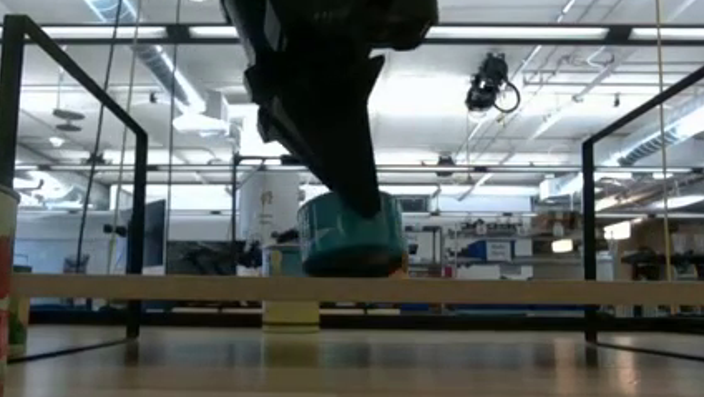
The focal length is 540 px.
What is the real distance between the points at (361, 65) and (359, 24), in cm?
2.1
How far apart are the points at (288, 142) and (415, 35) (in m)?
0.101
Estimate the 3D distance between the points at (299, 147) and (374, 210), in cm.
5.7
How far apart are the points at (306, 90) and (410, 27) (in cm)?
9.5
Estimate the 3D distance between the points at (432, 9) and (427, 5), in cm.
0.3
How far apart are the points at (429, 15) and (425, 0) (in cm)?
1.3
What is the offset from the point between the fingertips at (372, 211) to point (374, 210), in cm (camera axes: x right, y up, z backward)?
0.0, 0.0, 0.9
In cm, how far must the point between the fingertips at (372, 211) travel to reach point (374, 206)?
1.0
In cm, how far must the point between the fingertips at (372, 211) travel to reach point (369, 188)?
1.7
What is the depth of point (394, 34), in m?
0.318
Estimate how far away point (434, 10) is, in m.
0.288
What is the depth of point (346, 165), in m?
0.281
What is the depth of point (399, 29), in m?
0.312
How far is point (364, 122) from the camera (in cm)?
27.9
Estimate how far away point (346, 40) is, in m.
0.261
